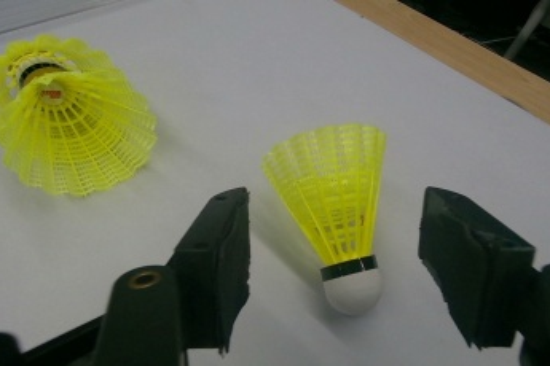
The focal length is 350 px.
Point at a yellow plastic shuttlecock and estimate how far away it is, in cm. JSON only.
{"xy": [66, 113], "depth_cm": 19.6}
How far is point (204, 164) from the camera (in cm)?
20.2
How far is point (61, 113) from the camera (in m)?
0.194
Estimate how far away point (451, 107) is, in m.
0.264
